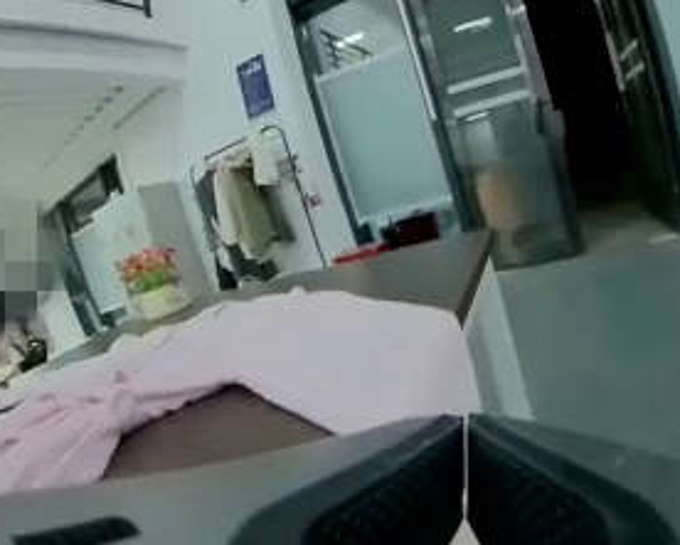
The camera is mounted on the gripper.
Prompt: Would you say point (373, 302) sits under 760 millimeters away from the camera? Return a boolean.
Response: true

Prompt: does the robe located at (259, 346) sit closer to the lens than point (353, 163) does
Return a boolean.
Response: true

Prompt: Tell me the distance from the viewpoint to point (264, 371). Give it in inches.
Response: 14.9 inches

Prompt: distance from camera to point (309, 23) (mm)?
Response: 2803 millimeters

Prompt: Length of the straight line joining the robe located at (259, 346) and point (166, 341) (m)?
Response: 0.336 meters

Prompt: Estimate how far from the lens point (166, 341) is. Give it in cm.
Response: 69.5 centimeters

